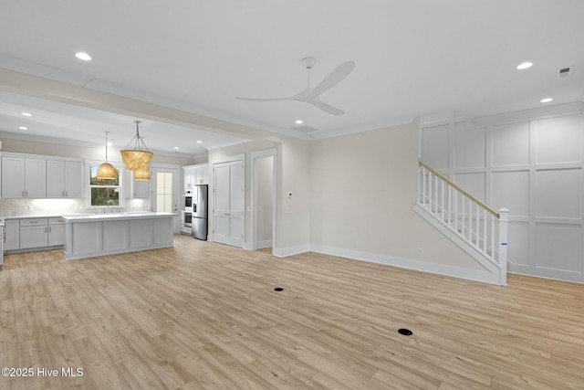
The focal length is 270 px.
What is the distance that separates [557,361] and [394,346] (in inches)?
51.9

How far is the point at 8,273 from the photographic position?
474cm

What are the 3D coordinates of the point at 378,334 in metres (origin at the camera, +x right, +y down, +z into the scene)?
(0.86, 1.40, 2.70)

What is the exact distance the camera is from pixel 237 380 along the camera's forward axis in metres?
2.03

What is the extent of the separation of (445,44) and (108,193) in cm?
902

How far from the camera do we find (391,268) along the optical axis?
16.8ft

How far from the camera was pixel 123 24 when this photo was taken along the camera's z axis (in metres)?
2.33

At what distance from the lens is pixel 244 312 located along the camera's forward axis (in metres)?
3.21

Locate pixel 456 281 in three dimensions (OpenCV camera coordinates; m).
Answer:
(2.65, 1.39, 4.34)

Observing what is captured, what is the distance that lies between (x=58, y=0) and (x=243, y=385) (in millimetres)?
3188

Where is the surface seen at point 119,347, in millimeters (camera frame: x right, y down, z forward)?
(-1557, 1379, 2443)

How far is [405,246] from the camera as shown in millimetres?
5184

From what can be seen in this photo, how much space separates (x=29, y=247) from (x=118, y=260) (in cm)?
276

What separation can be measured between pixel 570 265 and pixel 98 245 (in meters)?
9.05

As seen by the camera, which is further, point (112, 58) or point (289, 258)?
point (289, 258)

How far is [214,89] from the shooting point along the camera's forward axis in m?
3.75

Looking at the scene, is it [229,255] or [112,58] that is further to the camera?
[229,255]

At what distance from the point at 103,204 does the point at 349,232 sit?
23.6 feet

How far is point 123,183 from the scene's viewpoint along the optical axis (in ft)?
27.4

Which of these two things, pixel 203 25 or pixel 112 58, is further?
pixel 112 58

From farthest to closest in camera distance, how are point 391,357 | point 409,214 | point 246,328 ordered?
point 409,214 > point 246,328 > point 391,357

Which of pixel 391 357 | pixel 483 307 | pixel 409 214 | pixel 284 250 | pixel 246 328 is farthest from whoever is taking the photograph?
pixel 284 250

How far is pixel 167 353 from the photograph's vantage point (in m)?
2.37
